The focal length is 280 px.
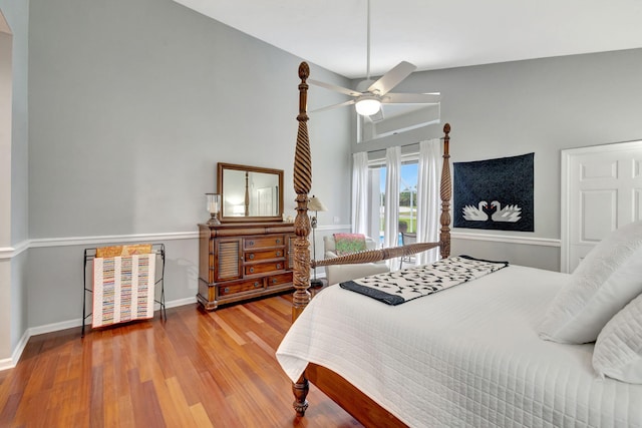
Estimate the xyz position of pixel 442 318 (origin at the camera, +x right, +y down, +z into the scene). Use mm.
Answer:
(506, 433, 1166)

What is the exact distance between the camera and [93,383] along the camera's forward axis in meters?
1.91

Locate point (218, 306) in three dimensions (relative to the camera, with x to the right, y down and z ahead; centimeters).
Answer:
(-121, 109, 331)

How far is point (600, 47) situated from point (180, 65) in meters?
4.45

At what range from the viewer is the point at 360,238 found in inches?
169

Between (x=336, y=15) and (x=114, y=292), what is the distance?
368 centimetres

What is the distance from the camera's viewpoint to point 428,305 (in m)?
1.32

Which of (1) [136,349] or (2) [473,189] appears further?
(2) [473,189]

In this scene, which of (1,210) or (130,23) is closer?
(1,210)

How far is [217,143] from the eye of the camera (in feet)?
12.0

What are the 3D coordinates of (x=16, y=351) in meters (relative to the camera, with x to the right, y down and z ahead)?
(-2.38, 1.07, 2.20)

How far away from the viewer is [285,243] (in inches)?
152

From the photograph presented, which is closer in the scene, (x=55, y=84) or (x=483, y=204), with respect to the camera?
(x=55, y=84)

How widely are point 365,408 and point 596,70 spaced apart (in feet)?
12.6

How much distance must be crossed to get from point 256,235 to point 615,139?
392 centimetres

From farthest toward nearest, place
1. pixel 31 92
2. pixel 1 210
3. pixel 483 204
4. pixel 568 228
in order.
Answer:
pixel 483 204 > pixel 568 228 > pixel 31 92 > pixel 1 210

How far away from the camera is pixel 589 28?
2480mm

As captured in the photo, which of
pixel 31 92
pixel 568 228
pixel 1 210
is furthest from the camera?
pixel 568 228

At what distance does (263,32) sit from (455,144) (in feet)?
9.86

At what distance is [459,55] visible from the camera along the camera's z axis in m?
3.46

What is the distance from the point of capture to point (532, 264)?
10.7 feet

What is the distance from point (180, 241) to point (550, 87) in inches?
181

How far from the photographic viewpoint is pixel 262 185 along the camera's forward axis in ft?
13.1
